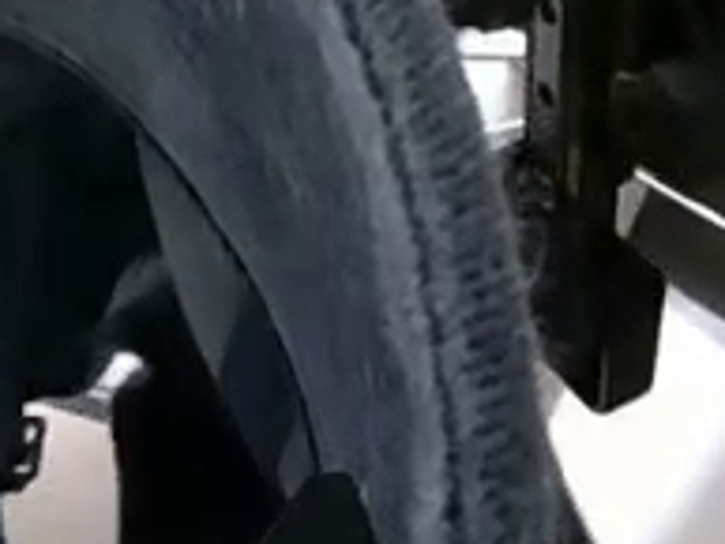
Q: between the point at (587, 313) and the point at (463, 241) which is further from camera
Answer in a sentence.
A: It would be the point at (587, 313).
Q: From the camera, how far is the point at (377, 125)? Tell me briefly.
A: 7.2 centimeters from the camera.
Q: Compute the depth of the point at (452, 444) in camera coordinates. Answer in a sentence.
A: That's 6.8 centimeters.
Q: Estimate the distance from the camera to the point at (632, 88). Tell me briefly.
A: Around 24.6 centimeters.
